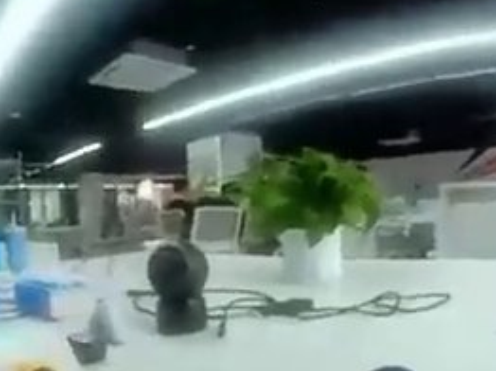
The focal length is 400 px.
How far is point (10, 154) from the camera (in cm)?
440.0
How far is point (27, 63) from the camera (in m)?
3.20
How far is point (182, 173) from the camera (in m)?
5.41
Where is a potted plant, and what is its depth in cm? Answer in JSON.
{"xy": [300, 199], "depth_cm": 85.9}
